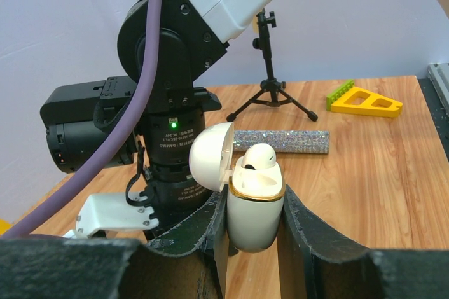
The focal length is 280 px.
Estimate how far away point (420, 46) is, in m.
0.659
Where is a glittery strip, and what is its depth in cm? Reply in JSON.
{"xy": [289, 141], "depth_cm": 47.6}
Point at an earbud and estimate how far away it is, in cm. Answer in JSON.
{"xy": [259, 156], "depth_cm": 12.5}
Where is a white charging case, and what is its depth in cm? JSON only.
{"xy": [255, 190], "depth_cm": 10.2}
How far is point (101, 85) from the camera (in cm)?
22.2
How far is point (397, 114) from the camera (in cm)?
52.4
